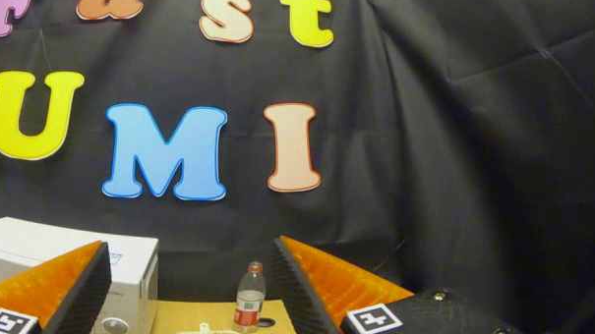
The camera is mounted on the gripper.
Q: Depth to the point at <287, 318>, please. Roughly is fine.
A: about 741 mm
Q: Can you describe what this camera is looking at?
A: A black cloth backdrop with colourful cut-out letters on it fills most of the view. Below it are a light wooden surface and a pale box-shaped object, seen between the gripper's two orange and black fingers.
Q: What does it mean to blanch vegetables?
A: Boil them briefly, then cool them in ice water.
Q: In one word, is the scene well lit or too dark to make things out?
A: Well-lit
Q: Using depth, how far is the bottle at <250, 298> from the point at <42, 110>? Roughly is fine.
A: about 791 mm
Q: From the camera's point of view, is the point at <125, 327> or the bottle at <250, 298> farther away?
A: the bottle at <250, 298>
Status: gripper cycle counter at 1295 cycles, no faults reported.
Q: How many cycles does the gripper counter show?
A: 1295 cycles
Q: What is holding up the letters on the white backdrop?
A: The backdrop is black, not white.
